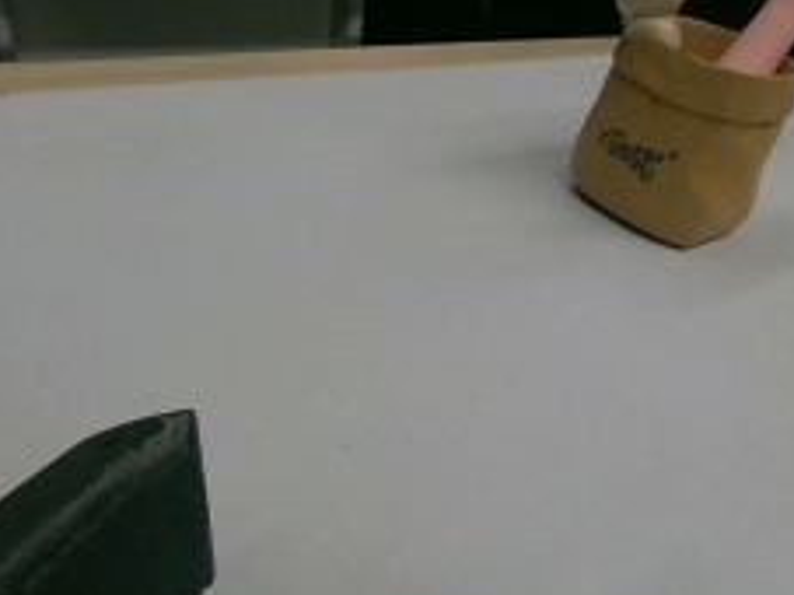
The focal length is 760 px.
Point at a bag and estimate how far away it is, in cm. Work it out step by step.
Position in the image: (683, 148)
Endpoints: (600, 95), (761, 164)
Size in the image = √((761 - 600)² + (164 - 95)²) = 175 px
Physical size ≈ 7.4 cm
Distance from the camera = focal length × physical size / size in the image = 760 × 7.4 / 175 = 32.1 cm
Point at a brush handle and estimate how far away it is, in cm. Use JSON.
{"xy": [792, 8], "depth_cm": 31.9}
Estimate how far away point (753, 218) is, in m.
0.39
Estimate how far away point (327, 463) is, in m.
0.20
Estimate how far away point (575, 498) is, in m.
0.20
